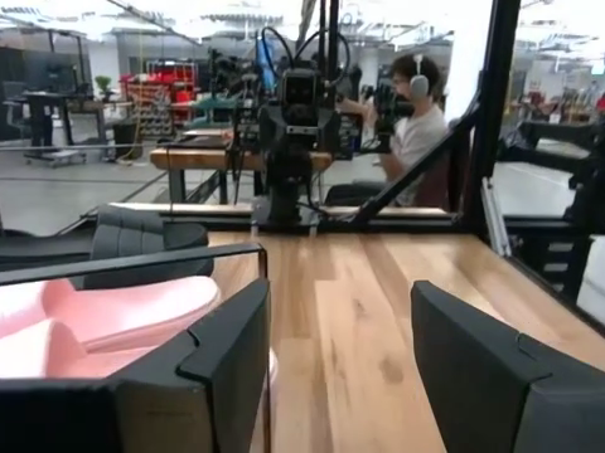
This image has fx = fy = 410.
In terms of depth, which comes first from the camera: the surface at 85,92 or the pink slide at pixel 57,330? pink slide at pixel 57,330
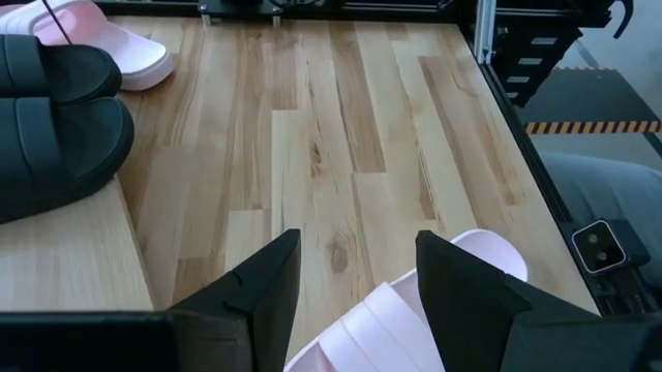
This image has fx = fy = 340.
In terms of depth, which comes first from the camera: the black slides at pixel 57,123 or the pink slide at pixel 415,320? pink slide
